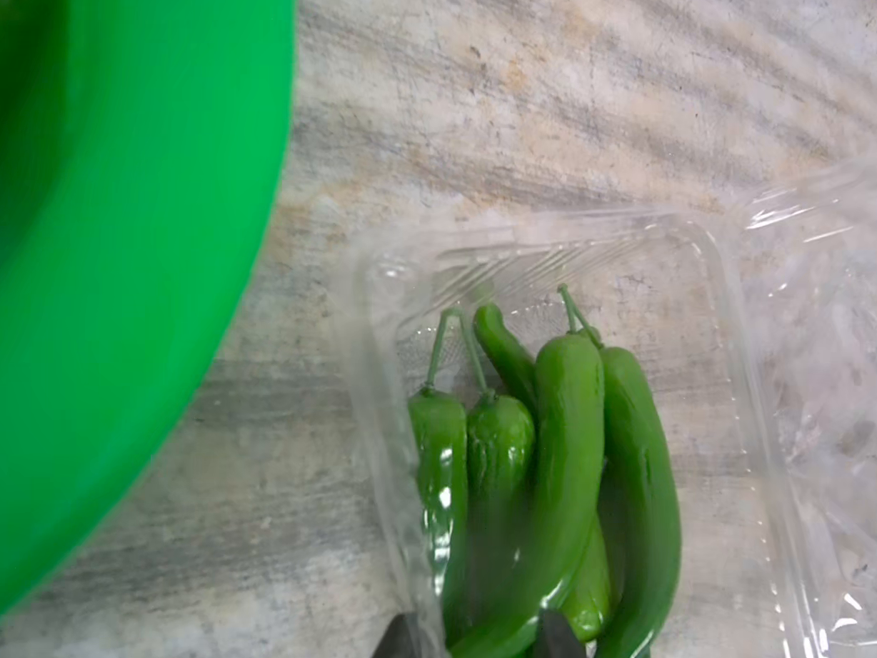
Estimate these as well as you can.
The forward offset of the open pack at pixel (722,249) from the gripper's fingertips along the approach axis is 19 centimetres.
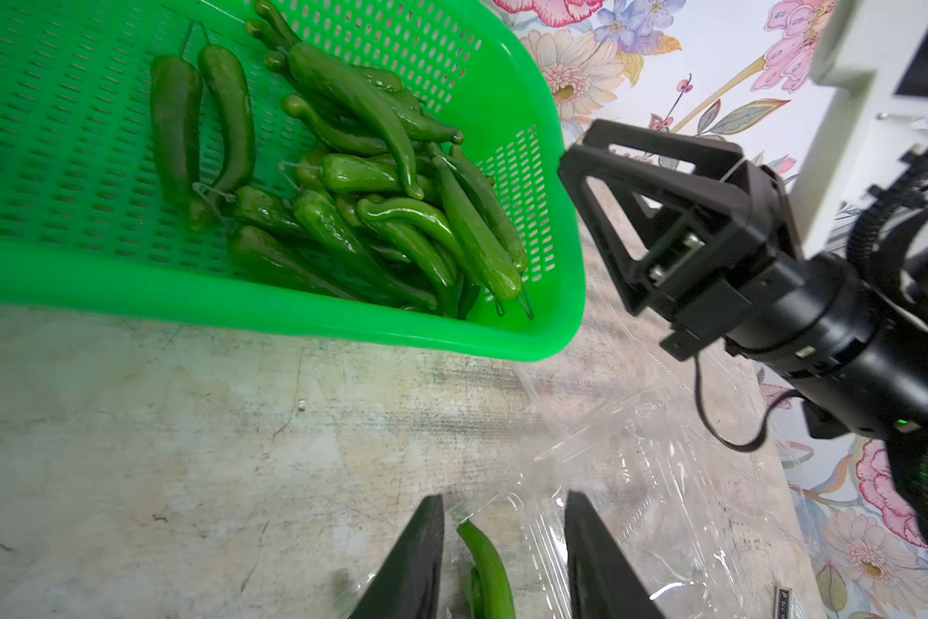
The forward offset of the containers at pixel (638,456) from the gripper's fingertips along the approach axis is 22 centimetres.
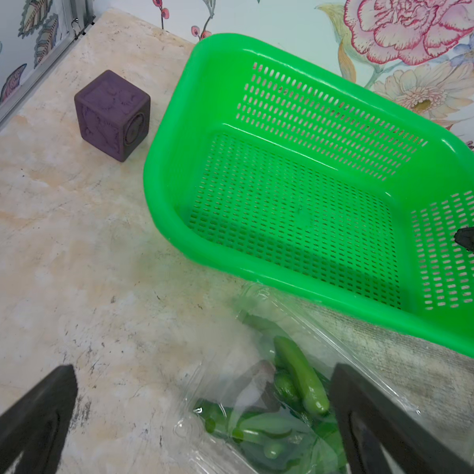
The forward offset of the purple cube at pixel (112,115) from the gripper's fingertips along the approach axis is 22 centimetres.
